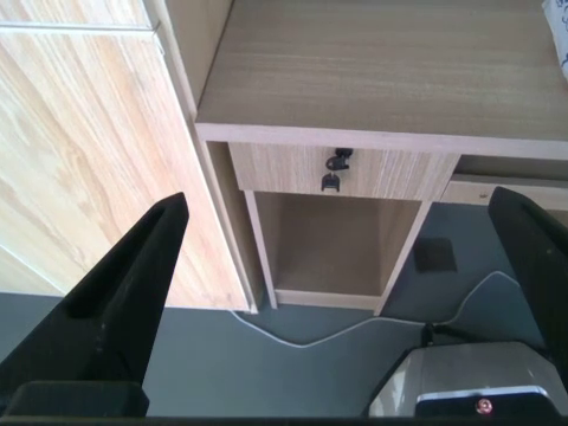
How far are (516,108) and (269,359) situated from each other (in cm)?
80.2

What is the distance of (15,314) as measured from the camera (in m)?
1.111

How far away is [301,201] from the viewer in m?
1.116

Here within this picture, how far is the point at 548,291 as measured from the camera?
0.319 feet

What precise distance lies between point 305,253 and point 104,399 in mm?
964

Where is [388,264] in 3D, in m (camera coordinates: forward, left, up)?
(0.868, -0.234, -0.116)

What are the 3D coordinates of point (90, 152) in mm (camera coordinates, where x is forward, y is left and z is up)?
(526, 255, 80)

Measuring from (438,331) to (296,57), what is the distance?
82.4 centimetres

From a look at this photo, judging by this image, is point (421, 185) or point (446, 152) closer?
point (446, 152)

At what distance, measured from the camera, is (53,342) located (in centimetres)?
7.8

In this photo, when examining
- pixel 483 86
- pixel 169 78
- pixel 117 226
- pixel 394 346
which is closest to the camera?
pixel 169 78

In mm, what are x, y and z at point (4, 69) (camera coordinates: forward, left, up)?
(430, 299, 154)

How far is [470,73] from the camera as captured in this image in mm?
500

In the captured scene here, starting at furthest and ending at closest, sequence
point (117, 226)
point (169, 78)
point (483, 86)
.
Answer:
point (117, 226) → point (483, 86) → point (169, 78)

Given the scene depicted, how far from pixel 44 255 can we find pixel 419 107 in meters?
0.766

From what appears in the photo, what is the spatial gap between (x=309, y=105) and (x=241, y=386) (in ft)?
2.489

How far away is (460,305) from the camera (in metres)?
1.052

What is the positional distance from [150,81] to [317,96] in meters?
0.192

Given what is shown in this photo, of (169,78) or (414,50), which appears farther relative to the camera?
(414,50)

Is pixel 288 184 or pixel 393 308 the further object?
pixel 393 308

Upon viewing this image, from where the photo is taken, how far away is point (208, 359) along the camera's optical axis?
1009 mm

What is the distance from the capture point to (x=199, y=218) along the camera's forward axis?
636 millimetres

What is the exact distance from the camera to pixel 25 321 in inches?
43.27
